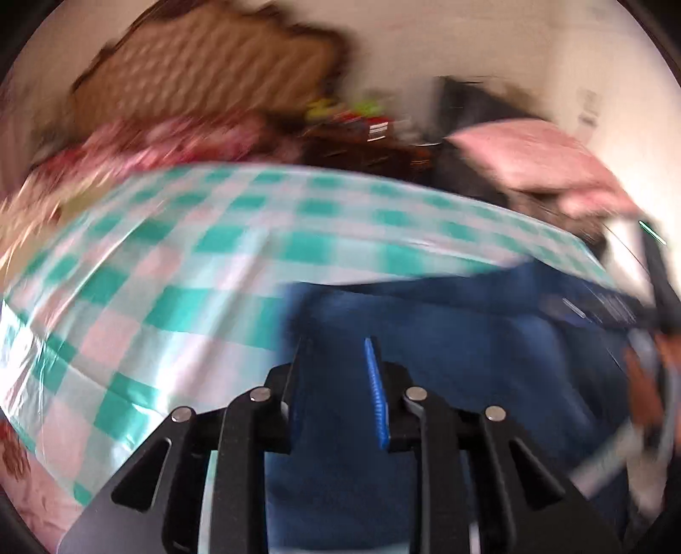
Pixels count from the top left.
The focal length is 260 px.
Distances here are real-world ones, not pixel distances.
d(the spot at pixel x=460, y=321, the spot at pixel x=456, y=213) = 0.29 m.
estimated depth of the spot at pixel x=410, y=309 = 0.21 m.
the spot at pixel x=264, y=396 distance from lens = 0.07 m.
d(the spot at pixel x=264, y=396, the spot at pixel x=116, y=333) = 0.20 m.
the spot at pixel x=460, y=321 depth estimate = 0.20 m.
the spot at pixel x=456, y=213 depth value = 0.42 m.
